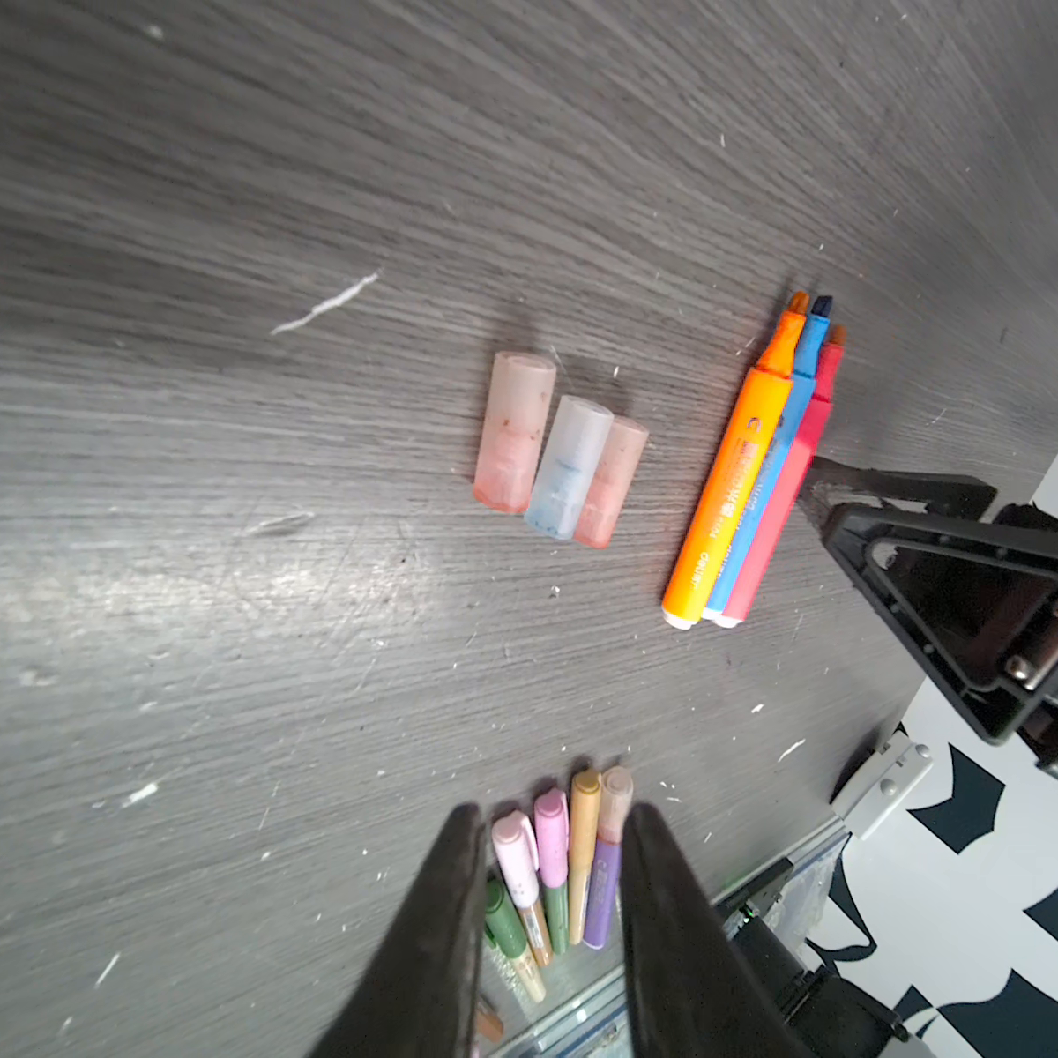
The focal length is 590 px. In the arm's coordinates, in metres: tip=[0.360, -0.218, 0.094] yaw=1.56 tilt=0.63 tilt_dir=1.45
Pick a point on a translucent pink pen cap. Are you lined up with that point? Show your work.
Translucent pink pen cap: at (548, 806)
Spot straight below the gripper: (354, 580)
Error right in the picture ~ 0.058 m
Error up in the picture ~ -0.132 m
Picture right, in the arm's axes = (cos(yaw), sin(yaw)) = (cos(1.56), sin(1.56)) = (0.011, 1.000)
Picture up, in the arm's axes = (-sin(yaw), cos(yaw)) = (-1.000, 0.011)
Move = error right * picture right + error up * picture up = 0.058 * (0.011, 1.000) + (-0.132) * (-1.000, 0.011) = (0.133, 0.057) m
New position = tip + move = (0.360, -0.218) + (0.133, 0.057) = (0.493, -0.161) m
Distance to move = sqrt(0.133**2 + 0.057**2) = 0.145 m
Lined up (within 0.02 m)? 0.145 >= 0.02, so no
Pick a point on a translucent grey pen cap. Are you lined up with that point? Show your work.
Translucent grey pen cap: at (584, 420)
Spot straight below the gripper: (354, 580)
Error right in the picture ~ 0.062 m
Error up in the picture ~ 0.031 m
Picture right, in the arm's axes = (cos(yaw), sin(yaw)) = (cos(1.56), sin(1.56)) = (0.011, 1.000)
Picture up, in the arm's axes = (-sin(yaw), cos(yaw)) = (-1.000, 0.011)
Move = error right * picture right + error up * picture up = 0.062 * (0.011, 1.000) + 0.031 * (-1.000, 0.011) = (-0.030, 0.062) m
New position = tip + move = (0.360, -0.218) + (-0.030, 0.062) = (0.330, -0.156) m
Distance to move = sqrt((-0.030)**2 + 0.062**2) = 0.069 m
Lined up (within 0.02 m)? 0.069 >= 0.02, so no
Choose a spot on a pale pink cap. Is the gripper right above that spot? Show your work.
Pale pink cap: at (525, 376)
Spot straight below the gripper: (354, 580)
Error right in the picture ~ 0.045 m
Error up in the picture ~ 0.044 m
Picture right, in the arm's axes = (cos(yaw), sin(yaw)) = (cos(1.56), sin(1.56)) = (0.011, 1.000)
Picture up, in the arm's axes = (-sin(yaw), cos(yaw)) = (-1.000, 0.011)
Move = error right * picture right + error up * picture up = 0.045 * (0.011, 1.000) + 0.044 * (-1.000, 0.011) = (-0.044, 0.045) m
New position = tip + move = (0.360, -0.218) + (-0.044, 0.045) = (0.316, -0.173) m
Distance to move = sqrt((-0.044)**2 + 0.045**2) = 0.063 m
Lined up (within 0.02 m)? 0.063 >= 0.02, so no
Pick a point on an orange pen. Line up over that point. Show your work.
Orange pen: at (760, 406)
Spot straight below the gripper: (354, 580)
Error right in the picture ~ 0.142 m
Error up in the picture ~ 0.016 m
Picture right, in the arm's axes = (cos(yaw), sin(yaw)) = (cos(1.56), sin(1.56)) = (0.011, 1.000)
Picture up, in the arm's axes = (-sin(yaw), cos(yaw)) = (-1.000, 0.011)
Move = error right * picture right + error up * picture up = 0.142 * (0.011, 1.000) + 0.016 * (-1.000, 0.011) = (-0.014, 0.142) m
New position = tip + move = (0.360, -0.218) + (-0.014, 0.142) = (0.346, -0.076) m
Distance to move = sqrt((-0.014)**2 + 0.142**2) = 0.143 m
Lined up before moving (within 0.02 m)? 0.143 >= 0.02, so no
